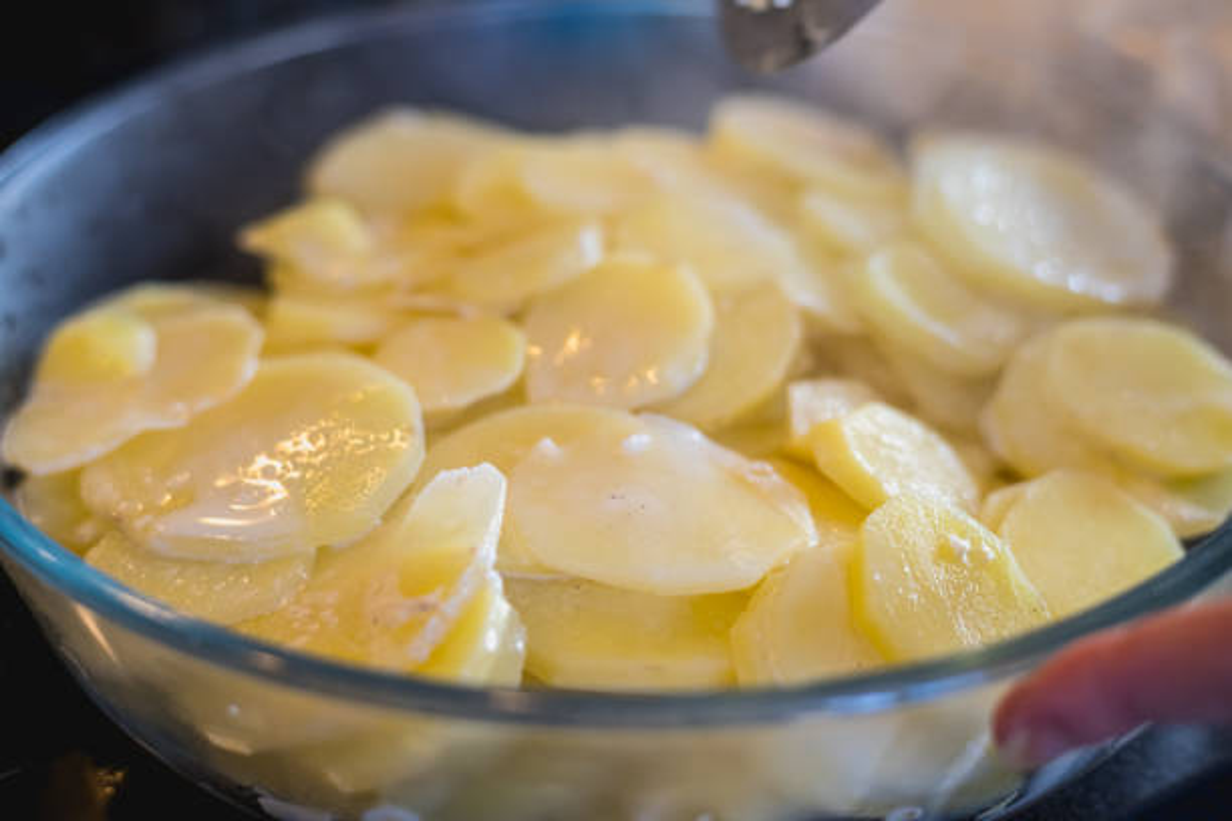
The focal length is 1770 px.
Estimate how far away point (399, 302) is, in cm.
39.4
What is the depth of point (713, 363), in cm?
36.9
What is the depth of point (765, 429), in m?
0.366
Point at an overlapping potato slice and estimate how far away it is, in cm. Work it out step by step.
Position in the image: (266, 463)
Edge pixels: (101, 516), (419, 419)
Apparent size = sqrt((419 - 101)^2 + (516 - 419)^2) = 332 px
Physical size ≈ 6.3 cm
Depth = focal length * physical size / apparent size = 1770 * 6.3 / 332 = 33.6 cm
